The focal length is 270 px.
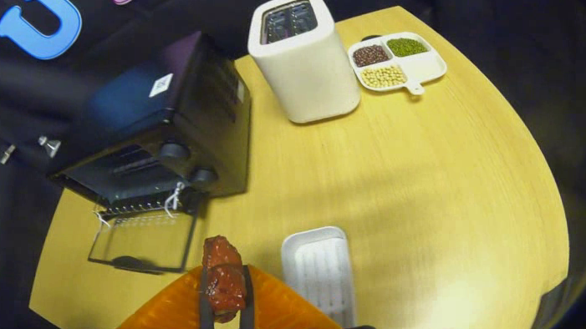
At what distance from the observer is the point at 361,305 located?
0.880ft

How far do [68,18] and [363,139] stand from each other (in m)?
0.885

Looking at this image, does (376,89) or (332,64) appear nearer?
(332,64)

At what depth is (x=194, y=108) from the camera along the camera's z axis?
0.310 meters

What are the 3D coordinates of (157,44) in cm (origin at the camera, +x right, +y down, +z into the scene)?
(-38.3, -41.9, 67.2)

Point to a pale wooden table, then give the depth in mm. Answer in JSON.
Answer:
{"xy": [432, 180], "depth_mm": 318}

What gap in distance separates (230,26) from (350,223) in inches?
26.42

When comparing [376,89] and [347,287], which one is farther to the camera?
[376,89]

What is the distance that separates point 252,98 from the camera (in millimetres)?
547

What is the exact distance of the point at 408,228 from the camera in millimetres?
300

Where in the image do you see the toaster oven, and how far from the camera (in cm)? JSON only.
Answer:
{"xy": [160, 134], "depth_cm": 27.6}

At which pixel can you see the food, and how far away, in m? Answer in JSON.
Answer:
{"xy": [223, 276], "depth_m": 0.114}

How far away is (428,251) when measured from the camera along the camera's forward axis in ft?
0.900

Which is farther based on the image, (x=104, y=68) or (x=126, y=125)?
(x=104, y=68)

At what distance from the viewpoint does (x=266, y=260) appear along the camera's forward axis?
347mm

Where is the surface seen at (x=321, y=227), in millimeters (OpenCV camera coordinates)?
(37, 85, 320)

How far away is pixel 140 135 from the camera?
0.901 feet

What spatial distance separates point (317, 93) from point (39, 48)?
92.5 centimetres

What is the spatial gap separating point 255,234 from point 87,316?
44.9 centimetres

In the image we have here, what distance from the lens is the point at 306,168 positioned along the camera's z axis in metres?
0.406
